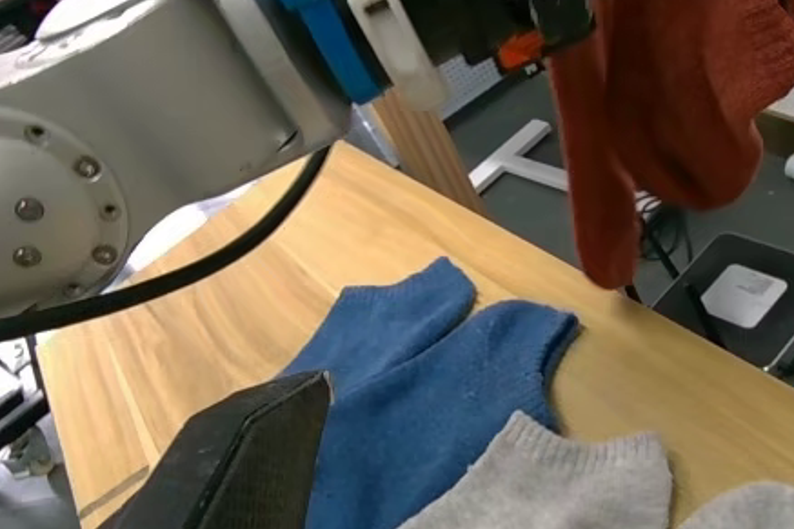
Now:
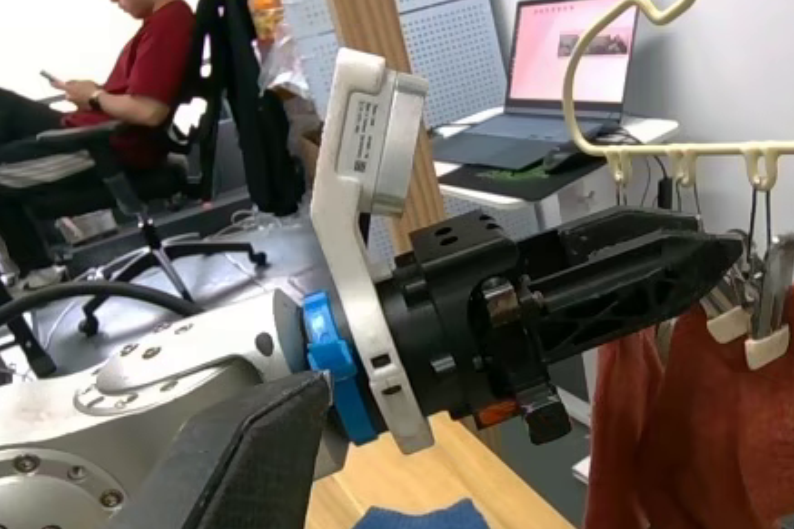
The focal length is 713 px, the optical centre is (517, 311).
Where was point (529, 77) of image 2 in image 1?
out of view
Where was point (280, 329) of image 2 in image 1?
moved
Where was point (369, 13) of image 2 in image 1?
out of view
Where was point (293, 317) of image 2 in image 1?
moved
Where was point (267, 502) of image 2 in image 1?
on the gripper
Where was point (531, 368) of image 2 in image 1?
moved
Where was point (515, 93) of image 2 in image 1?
out of view
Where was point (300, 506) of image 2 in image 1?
on the gripper
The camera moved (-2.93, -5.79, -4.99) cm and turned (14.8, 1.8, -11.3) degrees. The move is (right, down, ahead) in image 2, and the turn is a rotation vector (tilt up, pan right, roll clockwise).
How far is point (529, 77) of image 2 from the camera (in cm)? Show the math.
In image 1: out of view, so can't triangulate
Depth: about 143.8 cm
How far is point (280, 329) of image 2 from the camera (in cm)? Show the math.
In image 1: it moved, so can't triangulate
Depth: about 21.9 cm
